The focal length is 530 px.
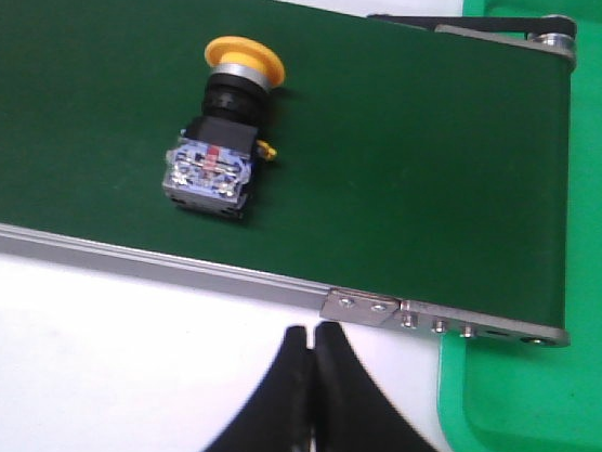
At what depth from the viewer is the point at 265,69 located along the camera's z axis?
10.06 inches

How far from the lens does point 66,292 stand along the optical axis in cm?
30.7

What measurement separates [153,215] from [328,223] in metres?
0.083

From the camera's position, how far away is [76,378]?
0.295 metres

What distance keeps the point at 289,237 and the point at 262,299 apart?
7.3 centimetres

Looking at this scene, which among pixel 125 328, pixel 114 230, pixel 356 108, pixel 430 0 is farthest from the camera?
pixel 430 0

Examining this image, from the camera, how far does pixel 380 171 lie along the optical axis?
26.5 cm

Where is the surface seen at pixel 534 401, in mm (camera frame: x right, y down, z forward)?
(132, 99, 301)

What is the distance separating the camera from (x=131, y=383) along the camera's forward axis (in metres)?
0.296

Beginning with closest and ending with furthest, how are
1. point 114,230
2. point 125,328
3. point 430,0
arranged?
point 114,230 → point 125,328 → point 430,0

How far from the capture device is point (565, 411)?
0.985ft

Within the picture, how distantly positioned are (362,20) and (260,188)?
112 millimetres

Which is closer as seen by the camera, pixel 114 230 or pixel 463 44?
pixel 114 230

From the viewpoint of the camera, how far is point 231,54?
25.0cm

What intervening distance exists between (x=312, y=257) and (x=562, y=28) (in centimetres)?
19.4

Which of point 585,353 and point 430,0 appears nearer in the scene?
point 585,353

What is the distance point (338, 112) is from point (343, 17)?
0.187 ft

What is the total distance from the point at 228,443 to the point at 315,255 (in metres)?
0.181

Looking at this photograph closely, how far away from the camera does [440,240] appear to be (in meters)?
0.256

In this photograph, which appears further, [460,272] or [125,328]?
[125,328]

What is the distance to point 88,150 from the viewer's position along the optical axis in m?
0.258

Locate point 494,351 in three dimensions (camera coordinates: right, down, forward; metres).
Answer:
(0.112, 0.073, 0.309)

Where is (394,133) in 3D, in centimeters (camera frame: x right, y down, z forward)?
(4.8, -4.7, 27.2)
